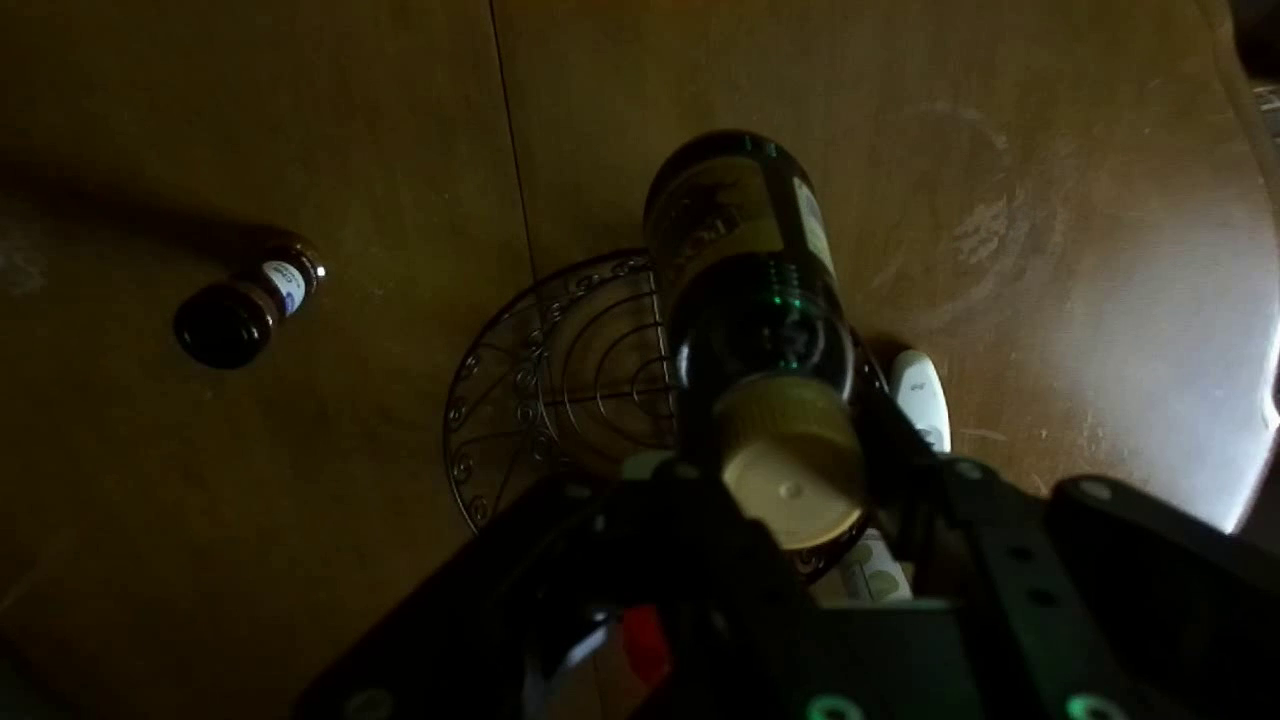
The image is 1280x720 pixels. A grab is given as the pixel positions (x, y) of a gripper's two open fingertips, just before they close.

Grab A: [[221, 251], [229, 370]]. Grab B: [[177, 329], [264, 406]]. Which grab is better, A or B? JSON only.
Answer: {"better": "A", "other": "misses"}

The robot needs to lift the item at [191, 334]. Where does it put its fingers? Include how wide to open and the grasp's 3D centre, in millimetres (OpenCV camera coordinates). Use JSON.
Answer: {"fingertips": [[192, 271], [282, 354]], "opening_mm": 71, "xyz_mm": [-257, -30, 464]}

